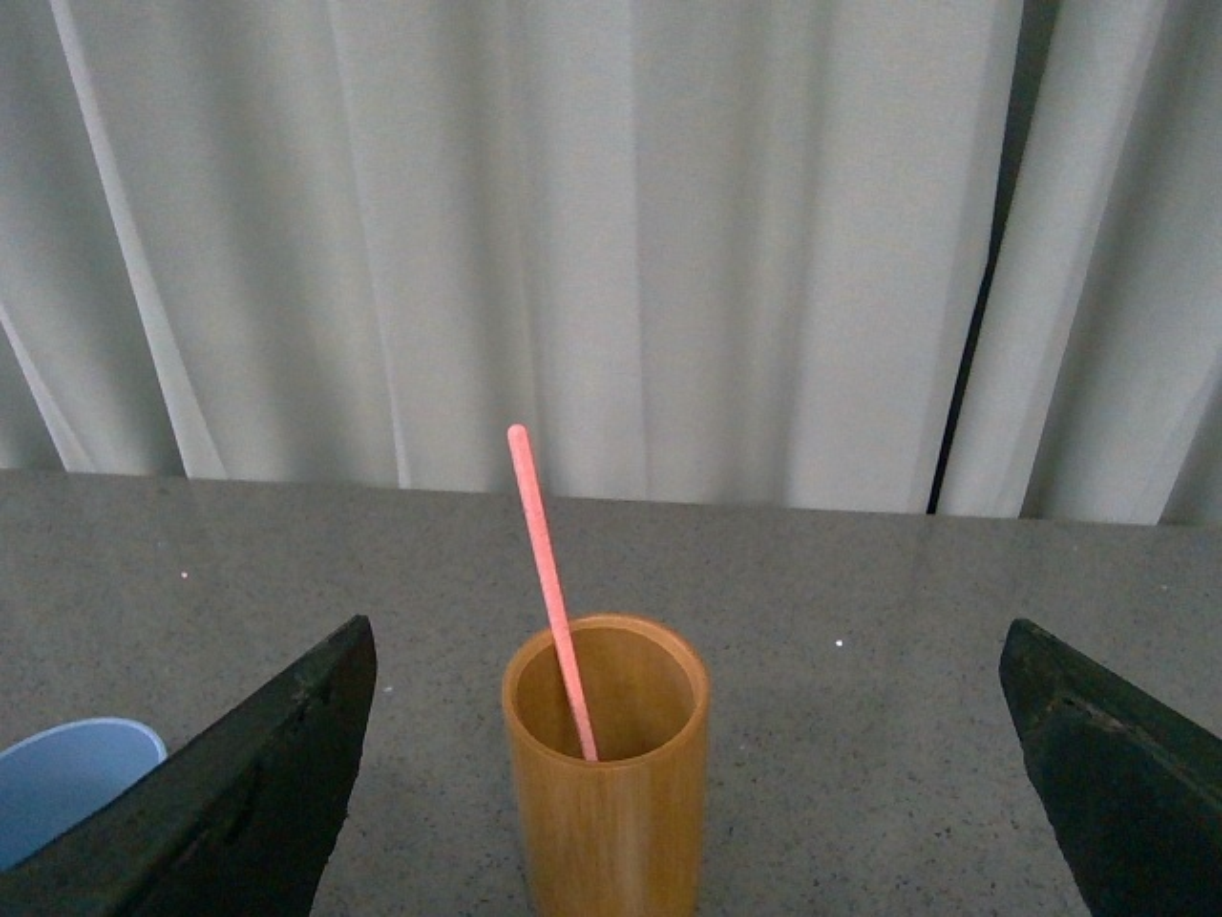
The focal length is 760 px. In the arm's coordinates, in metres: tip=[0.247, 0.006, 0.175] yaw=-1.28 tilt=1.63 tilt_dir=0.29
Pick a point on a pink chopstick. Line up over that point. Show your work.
Pink chopstick: at (520, 440)
Spot straight below the gripper: below the picture
Gap right in the picture ≈ -0.045 m
Gap up in the picture ≈ 0.190 m
Picture right, in the arm's axes = (cos(yaw), sin(yaw)) = (cos(-1.28), sin(-1.28)) = (0.287, -0.958)
Picture up, in the arm's axes = (-sin(yaw), cos(yaw)) = (0.958, 0.287)
Move = gap right * picture right + gap up * picture up = -0.045 * (0.287, -0.958) + 0.190 * (0.958, 0.287) = (0.169, 0.098) m
Target = tip + move = (0.247, 0.006) + (0.169, 0.098) = (0.416, 0.104) m
Distance to move = sqrt(0.169^2 + 0.098^2) = 0.195 m
Lined up already (within 0.02 m)? 0.195 >= 0.02, so no
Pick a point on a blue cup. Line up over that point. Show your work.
Blue cup: at (62, 774)
Spot straight below the gripper: below the picture
Gap right in the picture ≈ -0.231 m
Gap up in the picture ≈ 0.132 m
Picture right, in the arm's axes = (cos(yaw), sin(yaw)) = (cos(-1.28), sin(-1.28)) = (0.287, -0.958)
Picture up, in the arm's axes = (-sin(yaw), cos(yaw)) = (0.958, 0.287)
Move = gap right * picture right + gap up * picture up = -0.231 * (0.287, -0.958) + 0.132 * (0.958, 0.287) = (0.060, 0.259) m
Target = tip + move = (0.247, 0.006) + (0.060, 0.259) = (0.307, 0.265) m
Distance to move = sqrt(0.060^2 + 0.259^2) = 0.266 m
Lined up already (within 0.02 m)? 0.266 >= 0.02, so no
